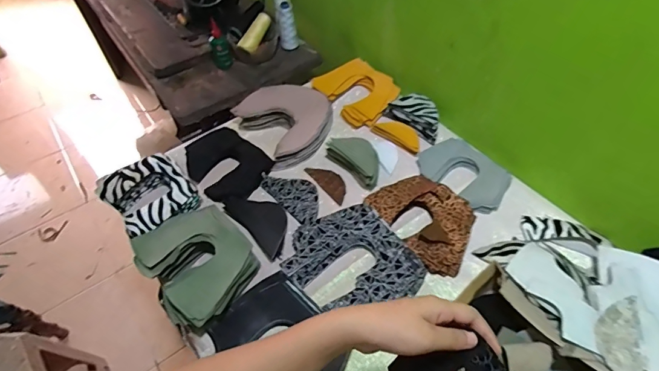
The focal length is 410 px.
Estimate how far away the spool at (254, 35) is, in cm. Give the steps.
Endpoints: (269, 15), (243, 50)
Actual size ≈ 10.6 cm
Size in the image = √((269 - 243)² + (50 - 15)²) = 44 px
Depth = focal length × actual size / size in the image = 410 × 10.6 / 44 = 98.8 cm
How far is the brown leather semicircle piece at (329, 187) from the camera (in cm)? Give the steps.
Endpoints: (304, 168), (341, 205)
Actual size ≈ 9.8 cm
Size in the image = √((341 - 304)² + (205 - 168)²) = 52 px
Depth = focal length × actual size / size in the image = 410 × 9.8 / 52 = 77.3 cm
